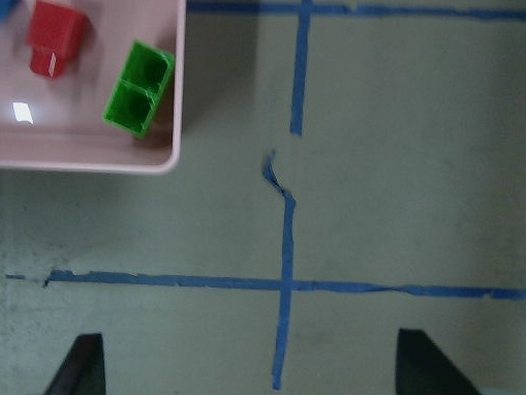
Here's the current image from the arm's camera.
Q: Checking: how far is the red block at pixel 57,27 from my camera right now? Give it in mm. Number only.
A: 357
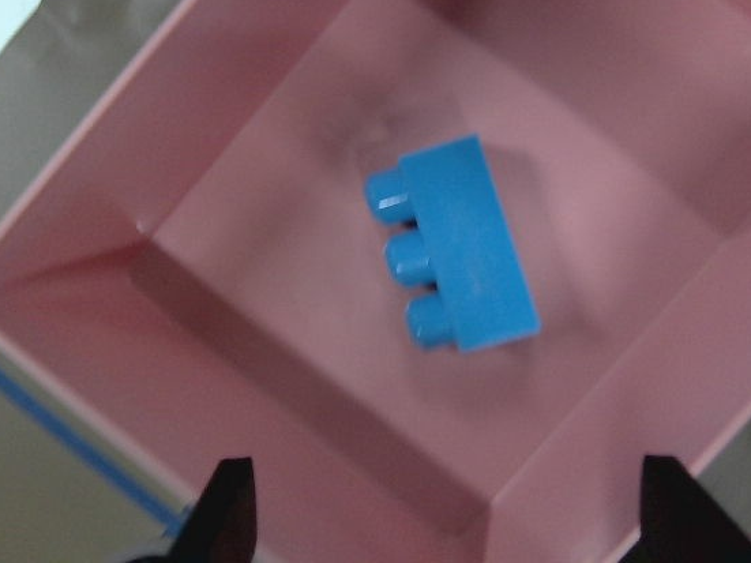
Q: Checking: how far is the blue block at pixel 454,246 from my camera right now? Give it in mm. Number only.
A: 283
